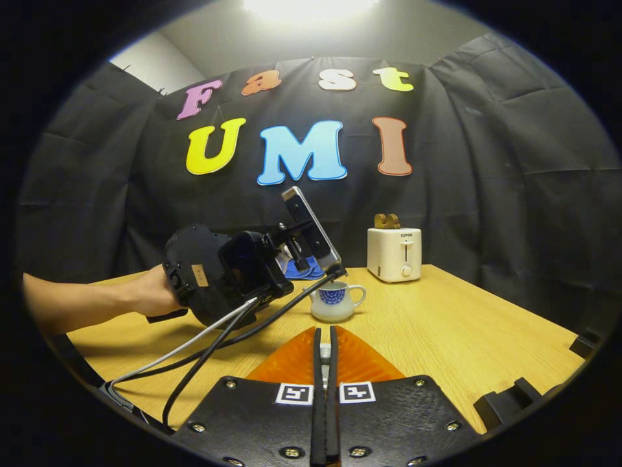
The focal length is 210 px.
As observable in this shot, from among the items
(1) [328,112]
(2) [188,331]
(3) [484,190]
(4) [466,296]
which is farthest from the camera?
(1) [328,112]

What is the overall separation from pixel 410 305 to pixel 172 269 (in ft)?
1.339

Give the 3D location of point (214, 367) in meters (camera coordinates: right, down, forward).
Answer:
(-0.123, 0.185, 0.183)

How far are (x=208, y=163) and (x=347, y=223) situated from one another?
649mm

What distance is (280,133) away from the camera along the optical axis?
73.9cm

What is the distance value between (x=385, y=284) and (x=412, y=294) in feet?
0.347

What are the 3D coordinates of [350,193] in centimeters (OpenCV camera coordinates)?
(14.3, -16.4, 72.6)

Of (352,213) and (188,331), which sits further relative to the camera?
(352,213)

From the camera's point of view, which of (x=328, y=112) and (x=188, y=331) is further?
(x=328, y=112)

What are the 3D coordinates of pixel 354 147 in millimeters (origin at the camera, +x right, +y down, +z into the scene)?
(162, -374, 718)

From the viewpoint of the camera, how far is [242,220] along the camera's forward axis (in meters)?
0.763

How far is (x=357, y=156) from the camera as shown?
0.718 metres

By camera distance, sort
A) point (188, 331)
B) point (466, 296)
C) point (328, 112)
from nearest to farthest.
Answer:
1. point (188, 331)
2. point (466, 296)
3. point (328, 112)

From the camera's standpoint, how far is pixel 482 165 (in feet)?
1.792

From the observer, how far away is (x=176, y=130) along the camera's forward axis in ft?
2.562

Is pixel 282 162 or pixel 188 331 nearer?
pixel 188 331

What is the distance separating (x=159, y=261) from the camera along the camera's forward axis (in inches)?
31.56

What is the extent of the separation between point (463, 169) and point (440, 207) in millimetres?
214

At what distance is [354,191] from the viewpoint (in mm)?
725

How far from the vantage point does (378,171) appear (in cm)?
71.6

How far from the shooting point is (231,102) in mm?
761

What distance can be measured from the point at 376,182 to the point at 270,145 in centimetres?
44.4

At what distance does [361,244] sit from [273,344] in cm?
55.0
